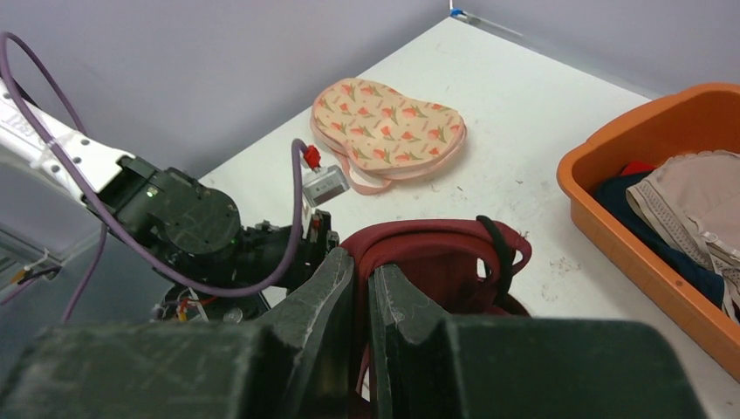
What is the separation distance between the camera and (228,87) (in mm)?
735

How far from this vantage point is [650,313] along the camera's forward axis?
44.9 cm

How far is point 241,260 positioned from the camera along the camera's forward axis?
341 millimetres

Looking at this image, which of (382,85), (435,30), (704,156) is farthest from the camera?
(435,30)

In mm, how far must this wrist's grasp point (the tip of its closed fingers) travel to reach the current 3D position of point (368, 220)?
468

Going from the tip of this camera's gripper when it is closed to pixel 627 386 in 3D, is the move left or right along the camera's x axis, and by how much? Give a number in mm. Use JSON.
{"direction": "right", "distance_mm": 24}

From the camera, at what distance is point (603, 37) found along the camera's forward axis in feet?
2.230

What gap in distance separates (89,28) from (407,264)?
663mm

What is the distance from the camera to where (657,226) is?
1.402 ft

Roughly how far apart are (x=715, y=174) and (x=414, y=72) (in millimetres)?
547

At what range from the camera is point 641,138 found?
49.8cm

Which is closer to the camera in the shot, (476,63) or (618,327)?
(618,327)

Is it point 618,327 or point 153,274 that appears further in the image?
point 153,274

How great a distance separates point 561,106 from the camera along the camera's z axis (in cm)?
67.0

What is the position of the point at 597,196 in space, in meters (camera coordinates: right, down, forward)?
(0.299, -0.016, 0.489)

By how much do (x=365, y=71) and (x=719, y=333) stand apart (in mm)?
780

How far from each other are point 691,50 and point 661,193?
31.7cm

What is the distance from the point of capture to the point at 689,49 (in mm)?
580

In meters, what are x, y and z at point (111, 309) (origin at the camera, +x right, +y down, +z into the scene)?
(-0.426, 0.167, 0.623)

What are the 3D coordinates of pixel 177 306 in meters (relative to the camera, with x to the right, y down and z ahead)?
(-0.292, 0.151, 0.579)

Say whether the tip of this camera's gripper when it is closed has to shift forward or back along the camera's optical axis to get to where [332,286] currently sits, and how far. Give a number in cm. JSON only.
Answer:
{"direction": "back", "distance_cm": 4.9}

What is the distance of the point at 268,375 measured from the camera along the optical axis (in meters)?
0.042

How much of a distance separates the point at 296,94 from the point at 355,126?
0.201 meters

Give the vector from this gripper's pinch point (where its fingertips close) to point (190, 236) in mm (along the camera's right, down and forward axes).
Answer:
(-135, 3, 146)

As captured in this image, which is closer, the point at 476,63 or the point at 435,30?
the point at 476,63

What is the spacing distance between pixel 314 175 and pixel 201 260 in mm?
125

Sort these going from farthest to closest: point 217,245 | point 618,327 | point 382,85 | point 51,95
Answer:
point 382,85
point 51,95
point 217,245
point 618,327
